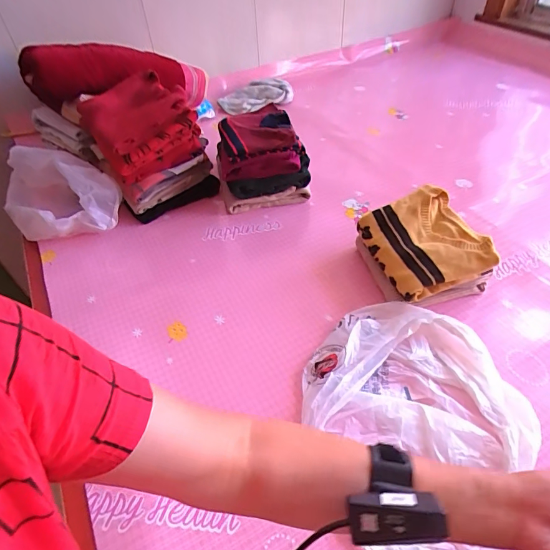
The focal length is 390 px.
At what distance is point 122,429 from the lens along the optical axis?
9.85 inches

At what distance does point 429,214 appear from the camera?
2.699 feet

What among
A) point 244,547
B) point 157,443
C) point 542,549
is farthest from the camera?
point 244,547

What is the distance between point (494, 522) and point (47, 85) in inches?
50.17

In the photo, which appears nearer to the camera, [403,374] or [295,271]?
[403,374]

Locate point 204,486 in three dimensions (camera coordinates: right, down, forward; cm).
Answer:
(-5.6, 16.9, 31.2)

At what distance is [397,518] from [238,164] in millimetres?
843

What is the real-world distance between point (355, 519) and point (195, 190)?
3.057ft

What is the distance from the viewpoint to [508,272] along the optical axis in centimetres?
86.3

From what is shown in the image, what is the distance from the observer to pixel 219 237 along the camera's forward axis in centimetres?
99.5

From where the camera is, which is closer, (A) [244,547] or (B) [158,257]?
(A) [244,547]

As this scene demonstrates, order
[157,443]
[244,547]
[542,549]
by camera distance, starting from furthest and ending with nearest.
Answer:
[244,547]
[542,549]
[157,443]

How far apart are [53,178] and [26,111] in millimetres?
316

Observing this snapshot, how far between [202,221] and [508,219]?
1.347 meters

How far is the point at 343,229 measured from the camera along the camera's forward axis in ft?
3.260

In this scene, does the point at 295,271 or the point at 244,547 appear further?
the point at 295,271

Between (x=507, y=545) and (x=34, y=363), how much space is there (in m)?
0.374

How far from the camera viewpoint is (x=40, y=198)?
1104 millimetres

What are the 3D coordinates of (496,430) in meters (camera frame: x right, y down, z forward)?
(0.342, 0.241, 0.604)

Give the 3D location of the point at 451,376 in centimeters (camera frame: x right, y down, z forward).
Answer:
(30.3, 17.4, 66.9)

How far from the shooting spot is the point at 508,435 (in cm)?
59.7

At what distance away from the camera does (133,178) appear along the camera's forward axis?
948 millimetres

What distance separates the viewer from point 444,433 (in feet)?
1.996
